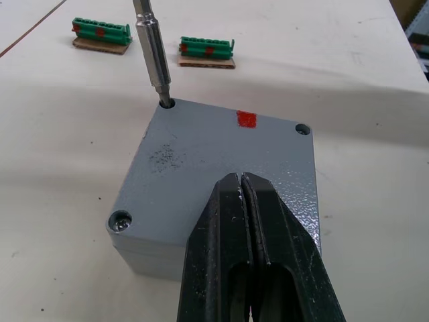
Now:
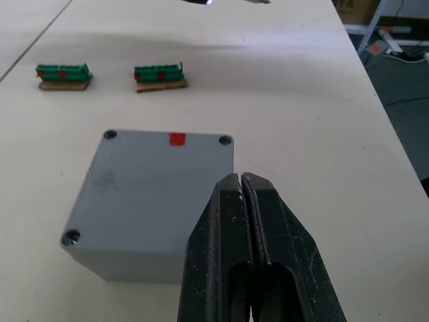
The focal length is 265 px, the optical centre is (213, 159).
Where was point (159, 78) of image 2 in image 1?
[206, 53]
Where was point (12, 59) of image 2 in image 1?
[46, 10]
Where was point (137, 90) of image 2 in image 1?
[180, 63]
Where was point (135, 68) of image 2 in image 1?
[183, 38]
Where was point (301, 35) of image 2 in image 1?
[357, 32]
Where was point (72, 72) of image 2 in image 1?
[112, 32]
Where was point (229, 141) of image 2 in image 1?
[306, 132]
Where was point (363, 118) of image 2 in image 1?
[425, 130]
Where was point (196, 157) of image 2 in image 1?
[269, 144]
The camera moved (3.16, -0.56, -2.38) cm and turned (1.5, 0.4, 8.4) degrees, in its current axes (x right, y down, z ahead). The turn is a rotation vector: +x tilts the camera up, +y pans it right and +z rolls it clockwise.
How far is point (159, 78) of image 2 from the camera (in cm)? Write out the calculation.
In image 1: (206, 53)
Lens distortion: small
Corrected for the turn = (206, 53) rotated by (-1.5, -0.4, -8.4) degrees = (189, 63)
Parallax in x = 189 - 159 = 30 px
Pixels from centre = 189 - 213 = -24 px
Depth = (focal length × move right - pixels from centre × move ahead) / parallax = (265 × 3.16 - (-24) × (-2.38)) / 30 = (837.4 - 57.12) / 30 = 780.28 / 30 = 26.0 cm
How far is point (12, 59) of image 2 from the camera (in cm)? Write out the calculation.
In image 1: (46, 10)
Lens distortion: small
Corrected for the turn = (46, 10) rotated by (-1.5, -0.4, -8.4) degrees = (26, 44)
Parallax in y = 44 - 59 = -15 px
Pixels from centre = 44 - 159 = -115 px
Depth = (focal length × move down - pixels from centre × move ahead) / parallax = (265 × (-0.56) - (-115) × (-2.38)) / (-15) = (-148.4 - 273.7) / (-15) = -422.1 / (-15) = 28.1 cm
